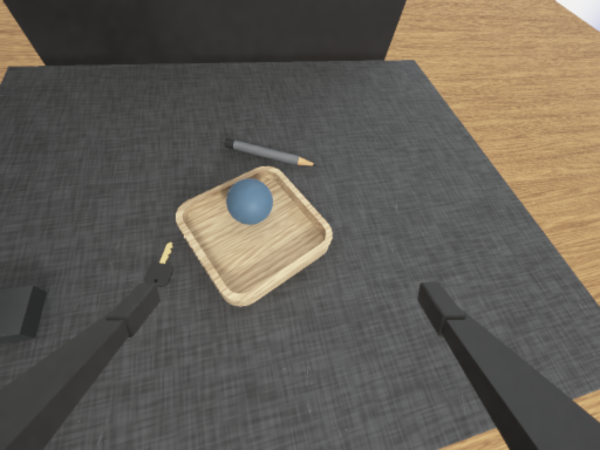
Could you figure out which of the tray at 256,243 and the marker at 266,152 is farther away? It's the marker.
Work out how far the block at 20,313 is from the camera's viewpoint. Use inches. Close to 10.4 in.
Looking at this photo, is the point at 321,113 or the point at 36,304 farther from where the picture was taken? Looks like the point at 321,113.
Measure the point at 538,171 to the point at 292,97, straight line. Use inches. It's about 85.6 in.
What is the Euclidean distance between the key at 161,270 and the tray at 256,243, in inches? Close to 4.4 in.
